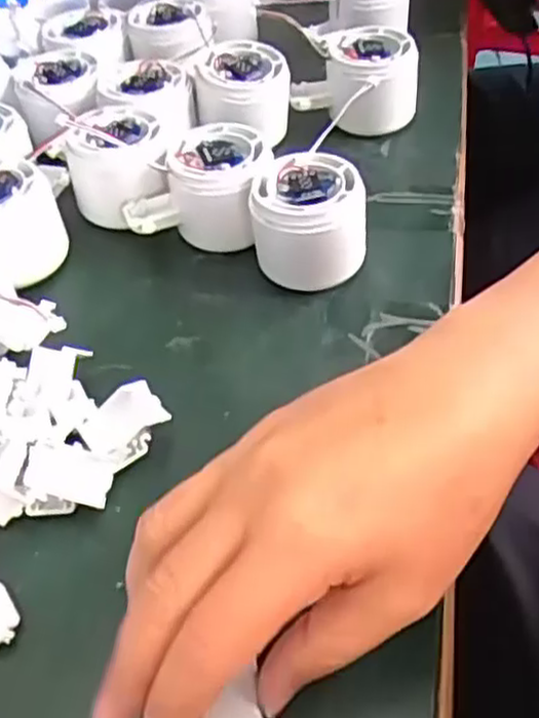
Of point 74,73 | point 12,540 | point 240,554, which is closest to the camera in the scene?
point 240,554

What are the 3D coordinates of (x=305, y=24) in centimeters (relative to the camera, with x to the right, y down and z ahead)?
(2.7, -24.9, 56.6)

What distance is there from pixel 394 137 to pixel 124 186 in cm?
18.4

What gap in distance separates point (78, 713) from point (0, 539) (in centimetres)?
7.6

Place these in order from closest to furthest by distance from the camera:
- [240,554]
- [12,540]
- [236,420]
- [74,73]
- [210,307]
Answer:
[240,554] → [12,540] → [236,420] → [210,307] → [74,73]

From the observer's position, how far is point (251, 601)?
22.0cm

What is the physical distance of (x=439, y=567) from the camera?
0.236 m

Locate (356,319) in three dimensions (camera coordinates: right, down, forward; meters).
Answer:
(0.044, -0.020, 0.389)

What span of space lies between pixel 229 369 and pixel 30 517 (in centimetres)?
11.2

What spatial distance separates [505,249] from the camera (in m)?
1.116

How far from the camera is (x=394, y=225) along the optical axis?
438 mm

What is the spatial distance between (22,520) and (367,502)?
16.3 cm

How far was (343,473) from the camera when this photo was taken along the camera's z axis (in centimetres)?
22.2

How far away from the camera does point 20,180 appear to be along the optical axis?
1.349 feet

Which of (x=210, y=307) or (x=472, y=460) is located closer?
(x=472, y=460)

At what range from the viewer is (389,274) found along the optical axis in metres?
0.406

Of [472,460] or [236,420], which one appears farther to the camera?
[236,420]

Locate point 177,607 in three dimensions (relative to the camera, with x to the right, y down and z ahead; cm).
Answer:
(-2.6, 7.1, 22.8)

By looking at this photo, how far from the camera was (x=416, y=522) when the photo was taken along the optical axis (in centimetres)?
22.5

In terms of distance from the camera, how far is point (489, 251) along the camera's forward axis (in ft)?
3.674

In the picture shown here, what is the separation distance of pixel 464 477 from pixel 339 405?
0.142 ft

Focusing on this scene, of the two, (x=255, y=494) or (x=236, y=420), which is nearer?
(x=255, y=494)

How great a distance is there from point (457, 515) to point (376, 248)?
216mm
